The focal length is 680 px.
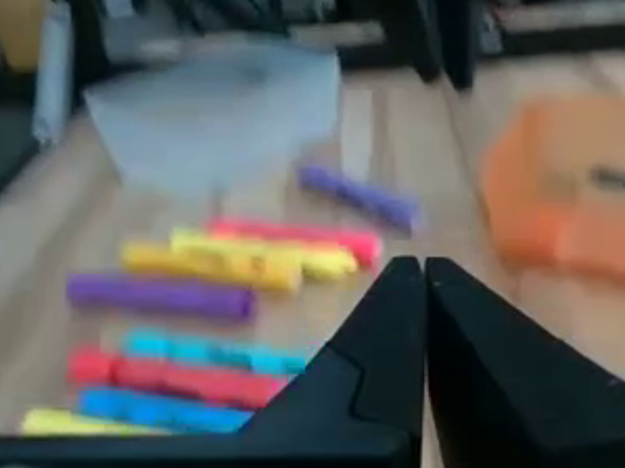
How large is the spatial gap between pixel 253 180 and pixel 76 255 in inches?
5.55

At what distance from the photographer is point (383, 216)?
0.462 metres

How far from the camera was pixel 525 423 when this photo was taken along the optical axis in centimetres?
6.1

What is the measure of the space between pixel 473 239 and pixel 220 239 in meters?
0.161

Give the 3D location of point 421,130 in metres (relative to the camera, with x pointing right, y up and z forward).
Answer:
(0.095, 0.090, 0.583)

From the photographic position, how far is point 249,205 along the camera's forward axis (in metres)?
0.505

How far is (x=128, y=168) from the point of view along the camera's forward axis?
0.554m

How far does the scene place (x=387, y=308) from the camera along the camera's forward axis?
0.086 meters

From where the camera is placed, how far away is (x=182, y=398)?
0.338 metres

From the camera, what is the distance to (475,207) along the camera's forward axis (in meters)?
0.465

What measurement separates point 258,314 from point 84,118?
39.4 cm

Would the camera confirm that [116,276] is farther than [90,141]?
No

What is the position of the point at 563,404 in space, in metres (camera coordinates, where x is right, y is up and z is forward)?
(0.023, -0.016, 0.063)

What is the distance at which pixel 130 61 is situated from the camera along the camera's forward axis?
781 mm

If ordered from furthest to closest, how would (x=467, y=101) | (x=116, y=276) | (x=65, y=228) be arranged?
(x=467, y=101)
(x=65, y=228)
(x=116, y=276)

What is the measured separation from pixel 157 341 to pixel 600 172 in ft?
1.022

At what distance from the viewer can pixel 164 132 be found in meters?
0.480

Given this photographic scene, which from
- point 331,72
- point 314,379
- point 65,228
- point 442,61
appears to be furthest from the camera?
point 331,72

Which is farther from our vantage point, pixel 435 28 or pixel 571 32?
pixel 571 32

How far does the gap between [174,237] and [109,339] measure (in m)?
0.079

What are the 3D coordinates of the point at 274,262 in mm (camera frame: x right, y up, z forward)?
(-21, -16, 412)

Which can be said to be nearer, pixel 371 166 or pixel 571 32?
pixel 371 166

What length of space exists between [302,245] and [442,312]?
0.340 meters
